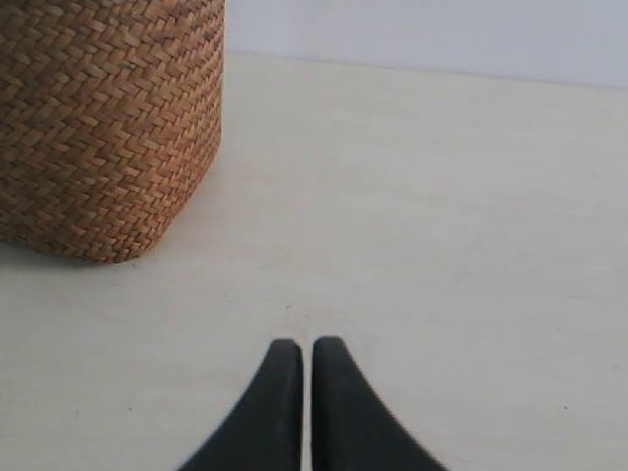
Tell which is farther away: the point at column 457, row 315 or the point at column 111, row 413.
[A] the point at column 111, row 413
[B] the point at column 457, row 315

B

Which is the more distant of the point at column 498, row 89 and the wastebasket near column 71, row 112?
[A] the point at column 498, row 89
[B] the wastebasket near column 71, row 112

A

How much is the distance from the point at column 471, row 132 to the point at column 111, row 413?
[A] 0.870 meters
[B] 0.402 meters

B

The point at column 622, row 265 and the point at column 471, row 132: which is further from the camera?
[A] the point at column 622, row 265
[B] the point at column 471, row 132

B

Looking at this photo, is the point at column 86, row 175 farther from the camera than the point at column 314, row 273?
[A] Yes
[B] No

B

